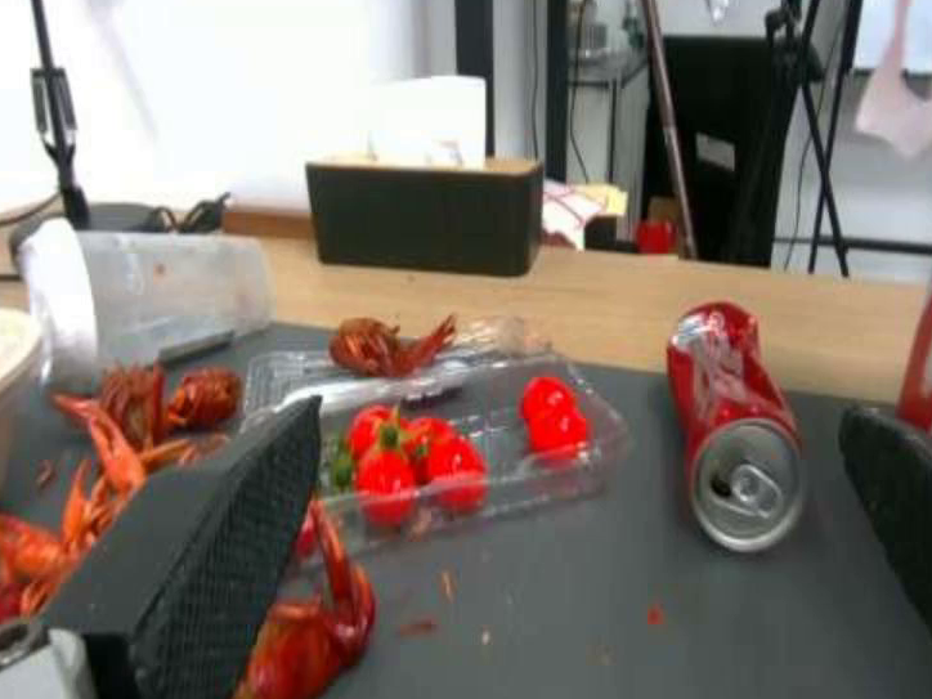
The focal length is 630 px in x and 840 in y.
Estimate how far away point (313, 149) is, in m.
0.69
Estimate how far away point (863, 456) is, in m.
0.12
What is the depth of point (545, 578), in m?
0.30
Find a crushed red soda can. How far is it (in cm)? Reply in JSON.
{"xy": [744, 460], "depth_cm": 30.0}
